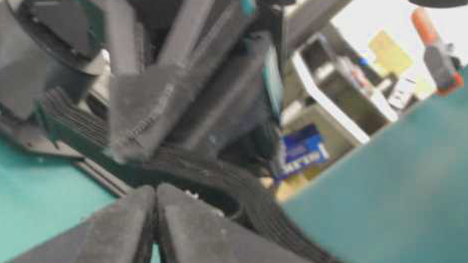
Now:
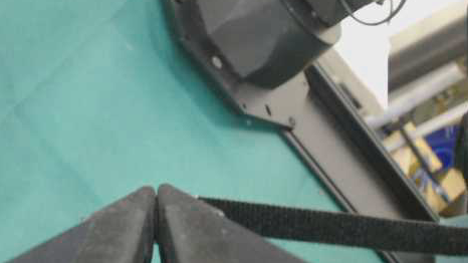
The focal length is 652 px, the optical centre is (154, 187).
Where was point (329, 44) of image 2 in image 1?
[96, 75]
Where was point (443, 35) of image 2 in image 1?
hidden
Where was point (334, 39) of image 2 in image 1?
[100, 70]
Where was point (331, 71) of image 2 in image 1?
hidden
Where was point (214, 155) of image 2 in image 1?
[8, 194]
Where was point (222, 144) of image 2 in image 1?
[15, 183]
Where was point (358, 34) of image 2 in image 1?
hidden
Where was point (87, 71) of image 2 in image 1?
out of view
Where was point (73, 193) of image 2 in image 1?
out of view
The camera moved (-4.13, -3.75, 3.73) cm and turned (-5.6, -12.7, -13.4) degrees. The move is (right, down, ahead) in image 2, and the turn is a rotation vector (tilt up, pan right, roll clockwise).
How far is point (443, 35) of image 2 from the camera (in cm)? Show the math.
Match in image 1: hidden, so can't triangulate
Depth ≈ 242.2 cm
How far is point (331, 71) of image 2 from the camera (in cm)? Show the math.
Match in image 1: hidden, so can't triangulate
Depth ≈ 100.7 cm
